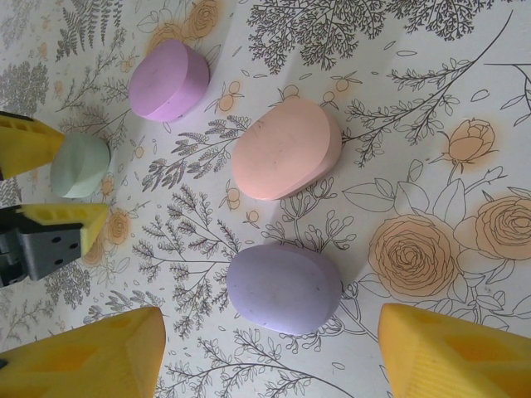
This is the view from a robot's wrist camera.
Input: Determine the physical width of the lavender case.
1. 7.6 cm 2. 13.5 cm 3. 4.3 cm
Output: 3.
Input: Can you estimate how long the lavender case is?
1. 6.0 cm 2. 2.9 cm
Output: 1.
